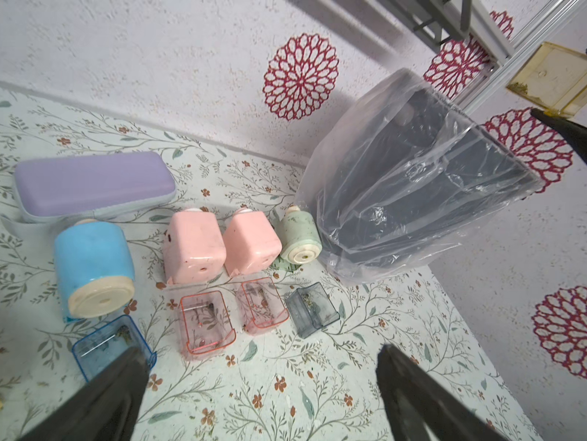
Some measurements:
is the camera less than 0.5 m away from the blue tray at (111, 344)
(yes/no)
yes

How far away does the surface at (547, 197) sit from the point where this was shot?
That's 0.595 m.

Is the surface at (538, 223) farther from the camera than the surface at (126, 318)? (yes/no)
yes

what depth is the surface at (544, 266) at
Its depth is about 0.595 m.

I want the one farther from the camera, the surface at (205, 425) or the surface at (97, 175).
The surface at (97, 175), by depth.

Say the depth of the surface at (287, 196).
It's roughly 0.525 m from the lens.

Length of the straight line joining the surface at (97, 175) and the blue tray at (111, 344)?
About 0.178 m, straight-line.

